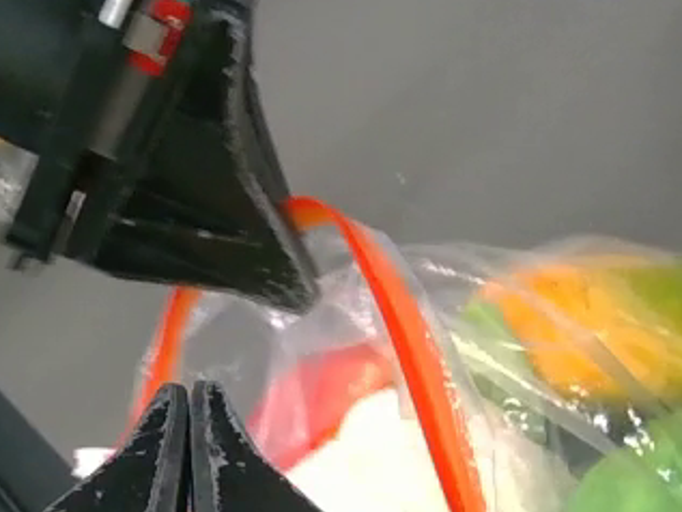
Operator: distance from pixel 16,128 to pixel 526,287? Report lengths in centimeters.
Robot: 19.7 centimetres
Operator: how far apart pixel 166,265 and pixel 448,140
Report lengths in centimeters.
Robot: 23.7 centimetres
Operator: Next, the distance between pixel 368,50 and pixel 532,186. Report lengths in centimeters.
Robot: 15.1 centimetres
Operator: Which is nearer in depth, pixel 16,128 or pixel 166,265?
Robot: pixel 16,128
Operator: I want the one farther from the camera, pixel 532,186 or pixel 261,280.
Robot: pixel 532,186
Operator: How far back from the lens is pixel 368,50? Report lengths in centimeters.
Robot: 52.0 centimetres
